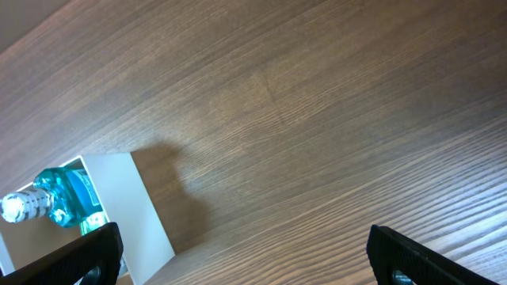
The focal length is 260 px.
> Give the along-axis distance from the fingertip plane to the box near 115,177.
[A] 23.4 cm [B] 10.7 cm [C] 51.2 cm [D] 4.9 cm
A
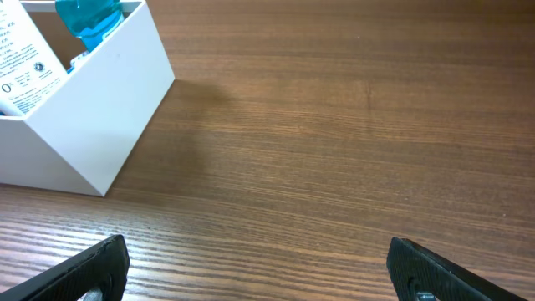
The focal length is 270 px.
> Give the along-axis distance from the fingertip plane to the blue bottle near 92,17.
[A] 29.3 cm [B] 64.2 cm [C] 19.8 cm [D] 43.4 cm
C
